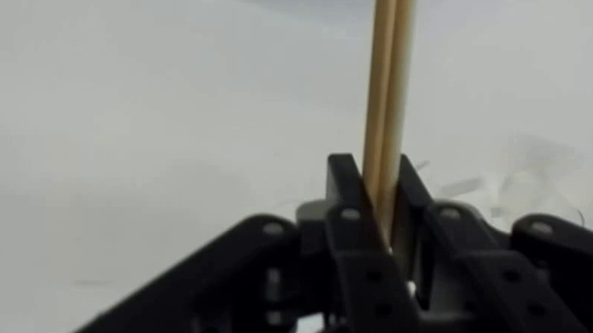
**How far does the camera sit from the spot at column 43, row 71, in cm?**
The spot at column 43, row 71 sits about 21.6 centimeters away.

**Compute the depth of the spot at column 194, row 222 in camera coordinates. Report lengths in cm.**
Roughly 25.6 centimeters.

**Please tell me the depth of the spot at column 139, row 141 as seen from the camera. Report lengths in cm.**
It's about 23.5 centimeters away.

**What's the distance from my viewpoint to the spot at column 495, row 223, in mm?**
Maybe 276 millimeters.

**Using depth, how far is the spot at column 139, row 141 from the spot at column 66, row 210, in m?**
They're about 0.048 meters apart.

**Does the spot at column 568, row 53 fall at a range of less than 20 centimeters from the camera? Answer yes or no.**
No.

